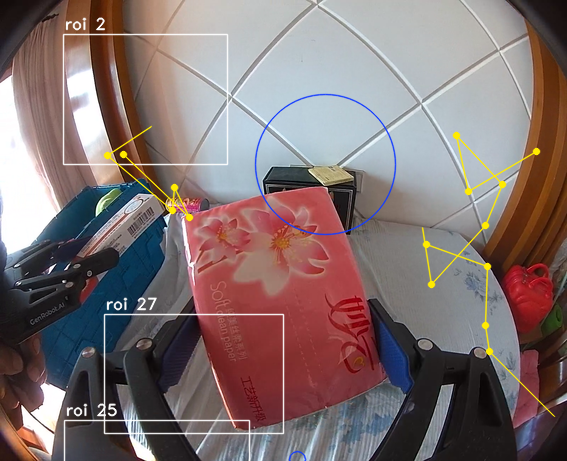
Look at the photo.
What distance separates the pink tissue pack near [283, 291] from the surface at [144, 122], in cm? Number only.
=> 101.5
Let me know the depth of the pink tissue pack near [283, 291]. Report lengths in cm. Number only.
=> 9.2
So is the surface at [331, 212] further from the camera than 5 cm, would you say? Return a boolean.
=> True
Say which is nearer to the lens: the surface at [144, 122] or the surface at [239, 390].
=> surface at [239, 390]
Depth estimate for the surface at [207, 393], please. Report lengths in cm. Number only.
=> 36.1
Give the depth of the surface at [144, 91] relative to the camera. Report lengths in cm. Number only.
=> 59.9
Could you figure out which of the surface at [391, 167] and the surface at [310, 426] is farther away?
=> surface at [391, 167]
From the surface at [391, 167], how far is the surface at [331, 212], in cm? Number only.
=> 64.2
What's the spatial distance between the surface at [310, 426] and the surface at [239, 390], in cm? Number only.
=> 38.5
